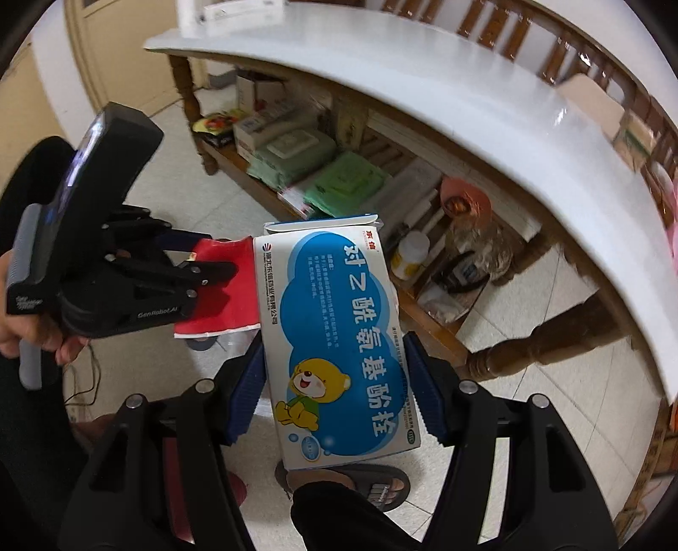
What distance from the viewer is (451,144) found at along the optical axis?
0.351ft

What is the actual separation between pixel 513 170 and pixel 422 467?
59.0cm

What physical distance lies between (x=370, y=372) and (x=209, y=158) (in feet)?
2.698

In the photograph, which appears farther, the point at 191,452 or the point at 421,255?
the point at 421,255

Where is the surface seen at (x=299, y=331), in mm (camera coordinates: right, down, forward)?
(-16, 24, 103)

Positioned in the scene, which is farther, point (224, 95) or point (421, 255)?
point (224, 95)

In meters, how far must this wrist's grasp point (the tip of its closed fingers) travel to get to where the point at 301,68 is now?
0.174

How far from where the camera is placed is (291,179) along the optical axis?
47.9 centimetres

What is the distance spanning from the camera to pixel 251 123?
1.535ft

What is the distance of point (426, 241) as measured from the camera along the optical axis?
1.210 ft

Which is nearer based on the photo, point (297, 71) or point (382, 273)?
point (382, 273)

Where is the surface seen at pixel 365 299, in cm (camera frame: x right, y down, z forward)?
(1.1, 1.1, 10.8)

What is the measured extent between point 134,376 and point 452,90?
2.590ft

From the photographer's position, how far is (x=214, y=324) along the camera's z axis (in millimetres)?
188

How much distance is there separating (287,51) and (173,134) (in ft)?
3.714

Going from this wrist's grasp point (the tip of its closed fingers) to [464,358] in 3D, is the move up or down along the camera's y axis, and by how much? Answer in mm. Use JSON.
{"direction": "down", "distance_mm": 103}

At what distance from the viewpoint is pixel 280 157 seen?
454 millimetres

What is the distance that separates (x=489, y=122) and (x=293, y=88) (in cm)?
57.4

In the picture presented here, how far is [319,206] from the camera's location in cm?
43.8

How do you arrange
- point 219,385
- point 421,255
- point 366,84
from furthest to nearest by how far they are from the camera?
point 421,255 → point 366,84 → point 219,385

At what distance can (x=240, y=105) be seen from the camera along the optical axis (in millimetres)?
562

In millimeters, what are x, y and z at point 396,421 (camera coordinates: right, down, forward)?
(23, 60, 91)

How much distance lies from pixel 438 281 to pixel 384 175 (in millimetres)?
233

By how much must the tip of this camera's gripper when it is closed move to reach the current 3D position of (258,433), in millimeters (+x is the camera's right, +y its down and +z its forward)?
(-169, 300, 326)

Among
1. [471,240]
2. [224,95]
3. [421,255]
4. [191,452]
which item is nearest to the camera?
[191,452]

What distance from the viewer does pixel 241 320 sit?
0.637 ft

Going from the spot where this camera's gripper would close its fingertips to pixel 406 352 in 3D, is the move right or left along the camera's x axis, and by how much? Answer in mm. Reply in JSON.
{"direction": "right", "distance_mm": 27}
